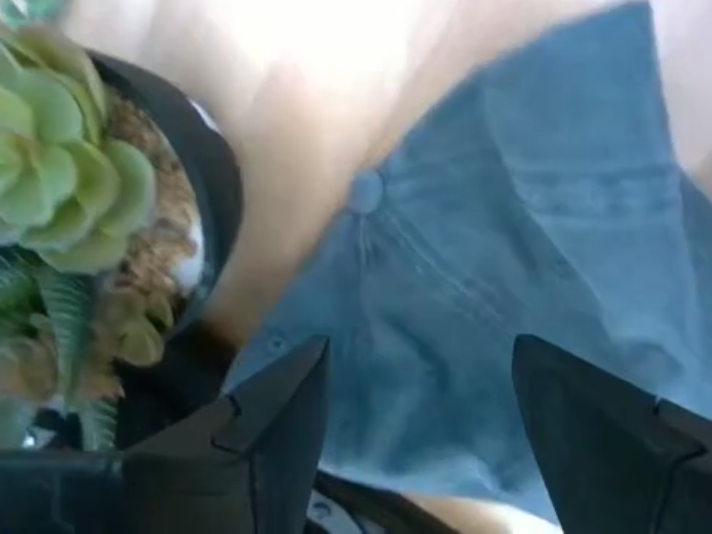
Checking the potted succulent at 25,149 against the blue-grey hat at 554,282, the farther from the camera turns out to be the blue-grey hat.
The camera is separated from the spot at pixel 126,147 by 13.2 centimetres.
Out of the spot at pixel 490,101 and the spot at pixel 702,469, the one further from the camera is the spot at pixel 490,101.
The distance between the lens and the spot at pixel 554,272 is 14.6 centimetres.
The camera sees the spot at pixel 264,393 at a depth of 7.2 centimetres.
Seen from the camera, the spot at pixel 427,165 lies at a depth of 16.2 centimetres.
